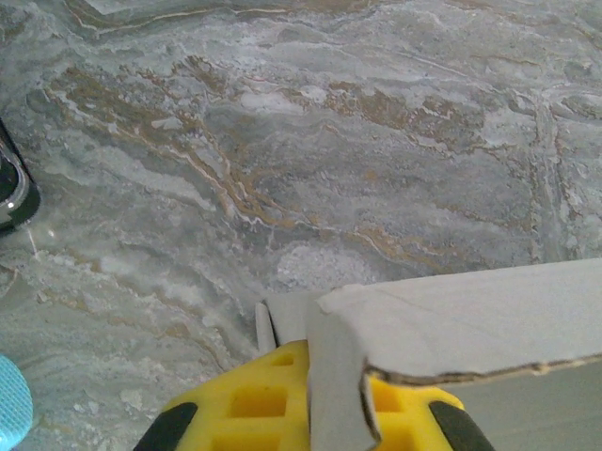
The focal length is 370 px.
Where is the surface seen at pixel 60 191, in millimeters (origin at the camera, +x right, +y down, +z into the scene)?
(-123, -18, 184)

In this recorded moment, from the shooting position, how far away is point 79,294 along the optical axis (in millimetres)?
172

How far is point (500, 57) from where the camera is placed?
294 millimetres

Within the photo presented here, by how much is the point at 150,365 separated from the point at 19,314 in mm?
62

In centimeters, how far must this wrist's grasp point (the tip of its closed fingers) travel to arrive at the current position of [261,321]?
9.7

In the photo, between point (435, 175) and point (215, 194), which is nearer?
point (215, 194)

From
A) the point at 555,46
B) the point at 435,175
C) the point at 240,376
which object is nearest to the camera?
the point at 240,376

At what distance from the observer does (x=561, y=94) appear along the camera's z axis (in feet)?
0.978

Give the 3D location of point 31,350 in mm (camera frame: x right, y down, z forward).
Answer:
(-121, 55, 161)

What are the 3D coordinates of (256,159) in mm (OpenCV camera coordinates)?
(-29, -39, 215)

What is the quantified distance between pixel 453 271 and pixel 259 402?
0.182 m

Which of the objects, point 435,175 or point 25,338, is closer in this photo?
point 25,338

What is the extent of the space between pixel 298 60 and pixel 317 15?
0.045 metres

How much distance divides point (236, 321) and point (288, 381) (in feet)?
0.393

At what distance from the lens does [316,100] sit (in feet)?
0.782

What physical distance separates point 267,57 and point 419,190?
0.131m

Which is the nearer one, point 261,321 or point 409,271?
point 261,321

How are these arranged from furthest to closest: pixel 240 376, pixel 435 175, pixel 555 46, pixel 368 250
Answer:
pixel 555 46, pixel 435 175, pixel 368 250, pixel 240 376

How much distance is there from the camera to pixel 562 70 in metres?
0.308

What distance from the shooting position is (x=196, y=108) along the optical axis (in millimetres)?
216

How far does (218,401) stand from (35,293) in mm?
151

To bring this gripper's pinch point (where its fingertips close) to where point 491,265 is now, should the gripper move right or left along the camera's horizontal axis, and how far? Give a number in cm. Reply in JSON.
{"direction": "right", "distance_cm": 11.6}

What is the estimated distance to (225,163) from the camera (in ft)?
0.689

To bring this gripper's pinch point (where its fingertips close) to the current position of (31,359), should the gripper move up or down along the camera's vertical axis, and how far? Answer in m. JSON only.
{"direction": "down", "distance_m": 0.023}

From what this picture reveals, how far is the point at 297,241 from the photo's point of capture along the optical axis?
206 millimetres

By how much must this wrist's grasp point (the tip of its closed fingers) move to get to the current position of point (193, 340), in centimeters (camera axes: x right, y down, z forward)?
(-5.6, 2.0, 8.5)

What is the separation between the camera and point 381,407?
65mm
